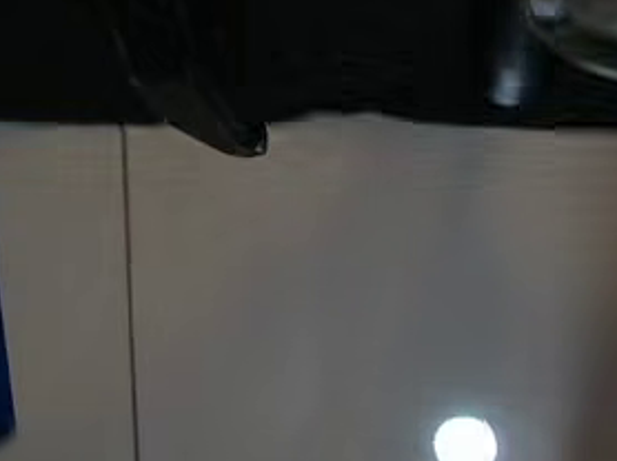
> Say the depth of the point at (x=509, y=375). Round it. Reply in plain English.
Somewhere near 0.69m.
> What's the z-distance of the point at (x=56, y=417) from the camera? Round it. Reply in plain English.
I'd estimate 0.77m.
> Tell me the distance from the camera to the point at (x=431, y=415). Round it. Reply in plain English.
0.70m from the camera.
